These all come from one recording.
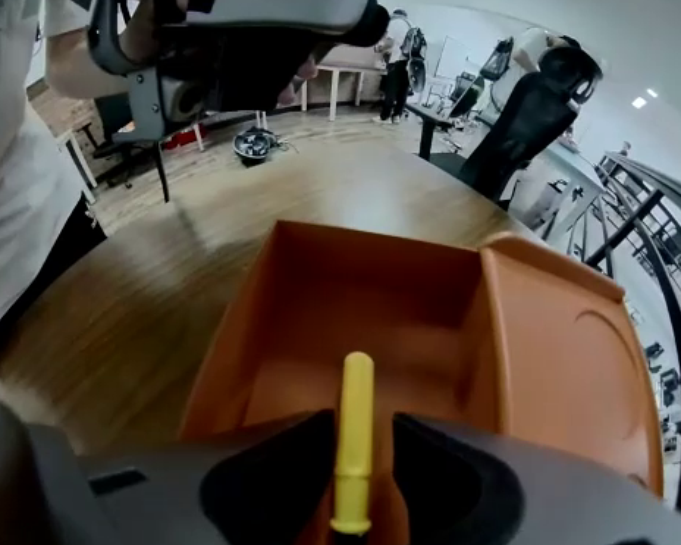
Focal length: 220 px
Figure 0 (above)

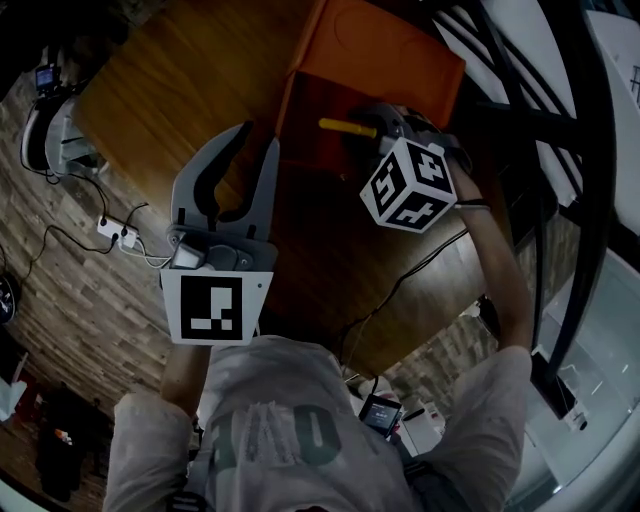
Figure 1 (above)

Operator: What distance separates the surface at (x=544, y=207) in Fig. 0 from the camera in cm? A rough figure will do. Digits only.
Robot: 171
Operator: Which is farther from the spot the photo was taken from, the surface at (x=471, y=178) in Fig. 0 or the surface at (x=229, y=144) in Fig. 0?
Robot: surface at (x=229, y=144) in Fig. 0
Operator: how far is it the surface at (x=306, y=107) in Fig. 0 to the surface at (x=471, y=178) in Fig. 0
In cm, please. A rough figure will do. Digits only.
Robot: 284
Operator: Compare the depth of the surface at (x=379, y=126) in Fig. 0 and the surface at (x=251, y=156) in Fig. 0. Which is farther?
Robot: surface at (x=379, y=126) in Fig. 0
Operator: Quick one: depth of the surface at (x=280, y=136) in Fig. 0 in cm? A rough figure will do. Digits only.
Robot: 207
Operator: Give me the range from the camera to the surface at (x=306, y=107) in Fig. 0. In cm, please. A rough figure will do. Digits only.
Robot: 268
